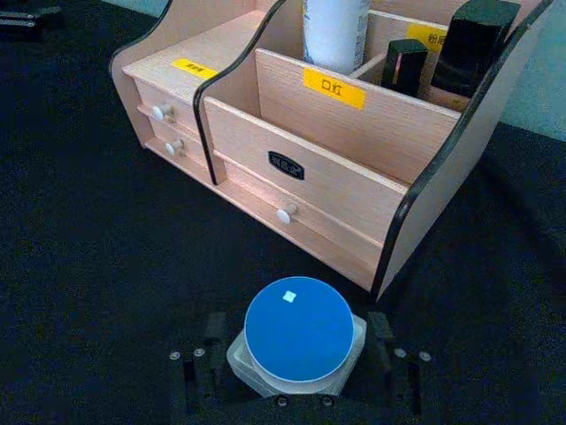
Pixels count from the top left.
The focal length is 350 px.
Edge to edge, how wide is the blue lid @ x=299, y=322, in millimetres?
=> 50
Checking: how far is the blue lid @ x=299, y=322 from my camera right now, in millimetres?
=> 161
